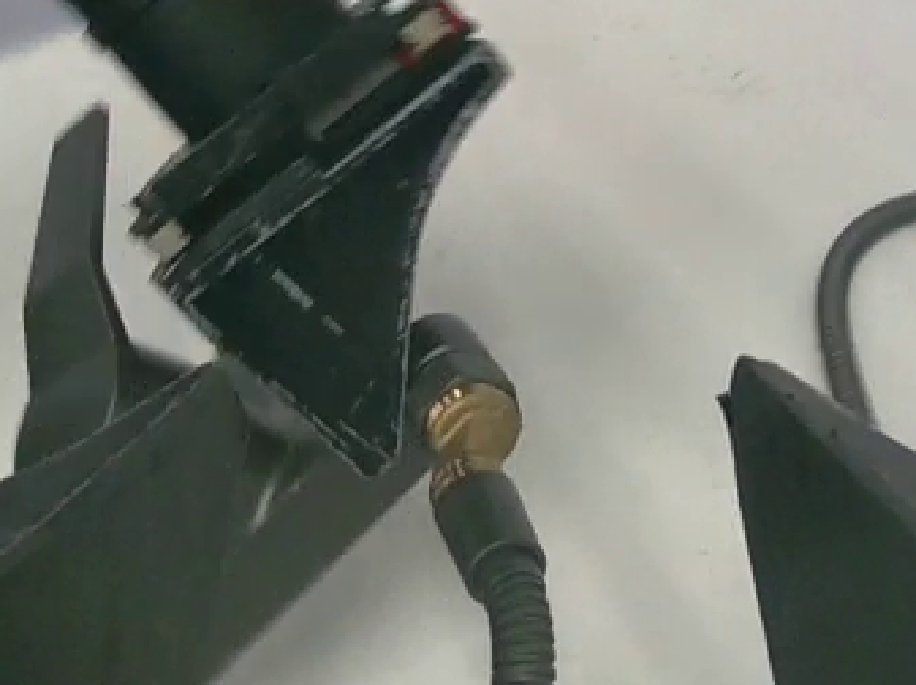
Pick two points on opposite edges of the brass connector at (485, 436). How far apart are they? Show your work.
Real size ≈ 2.4 cm
Endpoints: (431, 441), (520, 433)
Apparent size = √((520 - 431)² + (441 - 433)²) = 89 px
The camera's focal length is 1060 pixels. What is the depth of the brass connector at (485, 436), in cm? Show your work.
Depth = focal length · real size / apparent size = 1060 · 2.4 / 89 = 28.6 cm
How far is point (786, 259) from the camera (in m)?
0.488
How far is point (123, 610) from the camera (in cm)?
10.3
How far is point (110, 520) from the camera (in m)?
0.100
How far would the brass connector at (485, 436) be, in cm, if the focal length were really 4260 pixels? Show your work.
Depth = focal length · real size / apparent size = 4260 · 2.4 / 89 = 114.9 cm
